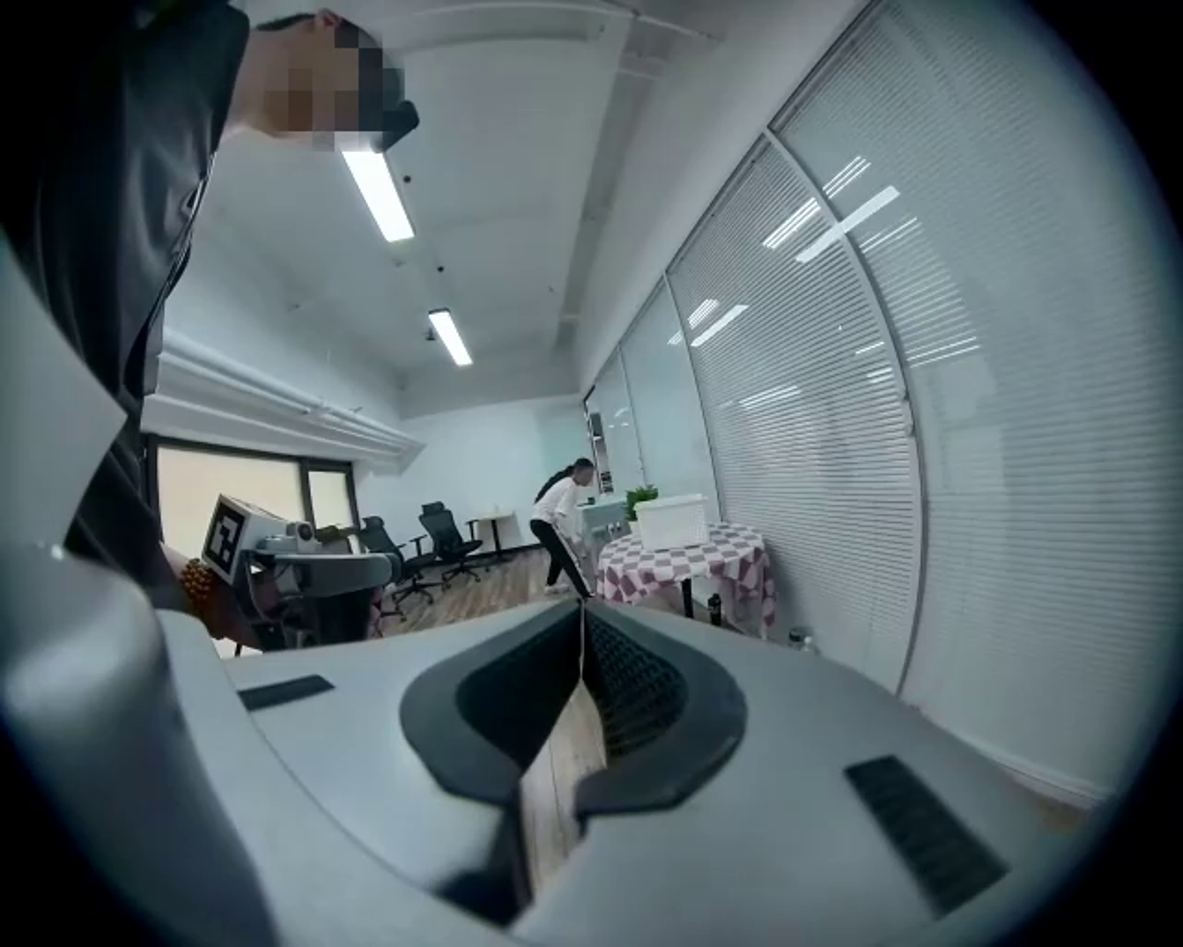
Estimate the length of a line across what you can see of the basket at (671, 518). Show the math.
Physical size ≈ 32.0 cm
Edges: (638, 527), (705, 518)
Size in the image = sqrt((705 - 638)^2 + (527 - 518)^2) = 68 px
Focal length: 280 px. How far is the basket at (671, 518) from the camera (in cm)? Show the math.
Depth = focal length * physical size / size in the image = 280 * 32.0 / 68 = 131.8 cm
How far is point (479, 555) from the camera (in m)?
4.172
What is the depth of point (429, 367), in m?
4.223
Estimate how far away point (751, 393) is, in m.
1.240
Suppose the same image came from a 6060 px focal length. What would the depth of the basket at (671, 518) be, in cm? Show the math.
Depth = focal length * physical size / size in the image = 6060 * 32.0 / 68 = 2851.8 cm
